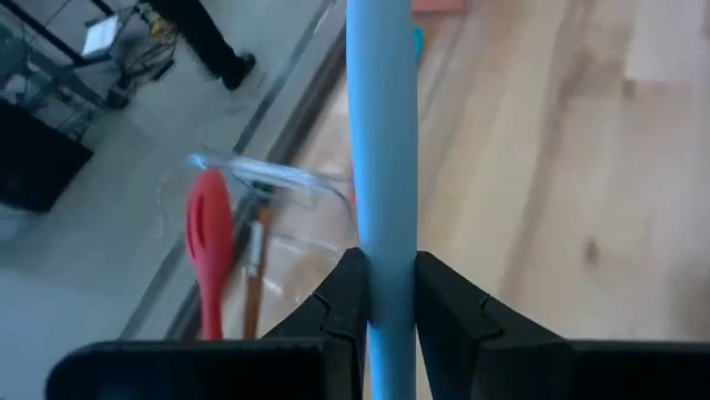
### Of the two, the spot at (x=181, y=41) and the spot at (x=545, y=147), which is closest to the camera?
The spot at (x=545, y=147).

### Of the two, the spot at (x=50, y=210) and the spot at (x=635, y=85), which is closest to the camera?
The spot at (x=635, y=85).

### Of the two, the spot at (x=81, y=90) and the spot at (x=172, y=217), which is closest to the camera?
The spot at (x=172, y=217).

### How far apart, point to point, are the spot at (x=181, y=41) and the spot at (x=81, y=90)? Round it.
2 ft.

